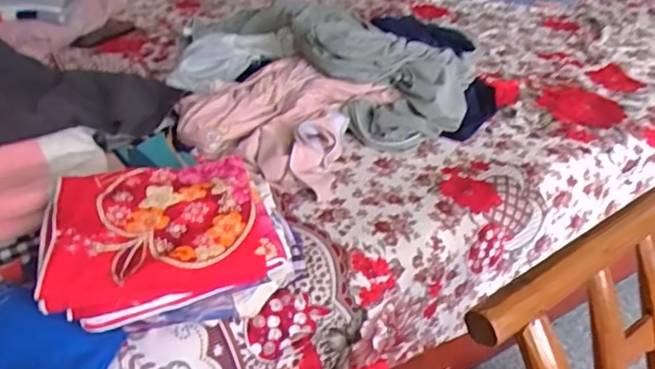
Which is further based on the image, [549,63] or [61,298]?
[549,63]

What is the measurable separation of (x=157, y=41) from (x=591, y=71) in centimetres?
90.9

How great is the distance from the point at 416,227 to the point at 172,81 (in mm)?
547

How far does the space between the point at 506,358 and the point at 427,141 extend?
487 millimetres

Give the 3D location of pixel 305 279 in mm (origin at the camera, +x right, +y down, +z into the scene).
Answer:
(-25, 112, 656)

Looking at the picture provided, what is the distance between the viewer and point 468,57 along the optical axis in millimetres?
1157

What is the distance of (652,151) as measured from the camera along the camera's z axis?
915 millimetres

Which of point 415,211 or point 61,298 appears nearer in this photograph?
point 61,298

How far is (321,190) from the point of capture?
2.526 ft

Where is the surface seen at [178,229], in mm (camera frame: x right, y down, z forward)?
(-156, 47, 582)

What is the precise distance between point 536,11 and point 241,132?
36.67 inches

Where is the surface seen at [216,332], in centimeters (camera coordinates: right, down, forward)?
(-12.0, 15.9, 60.1)

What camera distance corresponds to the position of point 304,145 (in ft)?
2.62

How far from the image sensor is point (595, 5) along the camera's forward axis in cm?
138.3

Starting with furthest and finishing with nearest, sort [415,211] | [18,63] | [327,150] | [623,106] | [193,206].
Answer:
[18,63] > [623,106] > [327,150] > [415,211] > [193,206]

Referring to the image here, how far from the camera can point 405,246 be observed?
2.325ft

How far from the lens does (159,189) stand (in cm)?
61.5

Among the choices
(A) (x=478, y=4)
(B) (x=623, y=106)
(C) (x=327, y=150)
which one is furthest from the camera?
(A) (x=478, y=4)

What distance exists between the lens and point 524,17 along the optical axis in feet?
4.51

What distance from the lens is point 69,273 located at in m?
0.53

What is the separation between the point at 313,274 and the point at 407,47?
0.46 metres

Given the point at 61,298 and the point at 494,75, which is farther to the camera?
the point at 494,75

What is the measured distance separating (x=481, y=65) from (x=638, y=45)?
0.35 m
